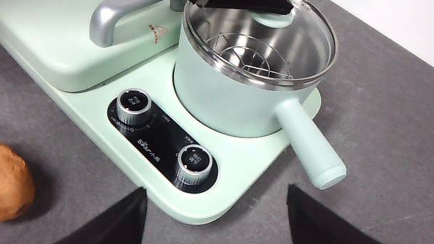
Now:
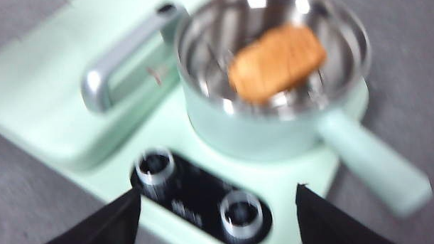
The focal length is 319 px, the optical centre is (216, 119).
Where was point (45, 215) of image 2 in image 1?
[13, 123]
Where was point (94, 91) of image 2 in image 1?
[102, 22]
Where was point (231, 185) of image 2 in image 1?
[192, 138]
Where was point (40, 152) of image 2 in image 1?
[35, 60]
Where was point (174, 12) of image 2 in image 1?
out of view
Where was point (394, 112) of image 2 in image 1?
[336, 133]
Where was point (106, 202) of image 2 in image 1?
[81, 121]
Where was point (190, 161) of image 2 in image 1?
[164, 110]
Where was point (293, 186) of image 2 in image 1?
[242, 155]
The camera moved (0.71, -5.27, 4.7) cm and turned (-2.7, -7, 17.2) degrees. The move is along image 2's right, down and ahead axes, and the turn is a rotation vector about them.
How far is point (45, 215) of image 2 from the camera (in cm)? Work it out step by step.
In image 1: (13, 123)
Lens distortion: small
Without the rotation = (13, 123) rotated by (2.7, 7, -17.2) degrees = (71, 159)
Parallax in y = 159 - 215 = -56 px
Pixels from centre = 159 - 119 = 40 px
Depth = (focal length * move down - pixels from centre * move ahead) / parallax = (319 * (-5.27) - 40 * 4.7) / (-56) = (-1681.13 - 188) / (-56) = -1869.13 / (-56) = 33.4 cm
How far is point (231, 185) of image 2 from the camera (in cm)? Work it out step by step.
In image 1: (192, 138)
Lens distortion: small
Without the rotation = (192, 138) rotated by (2.7, 7, -17.2) degrees = (235, 124)
Parallax in y = 124 - 185 = -61 px
Pixels from centre = 124 - 119 = 5 px
Depth = (focal length * move down - pixels from centre * move ahead) / parallax = (319 * (-5.27) - 5 * 4.7) / (-61) = (-1681.13 - 23.5) / (-61) = -1704.63 / (-61) = 27.9 cm
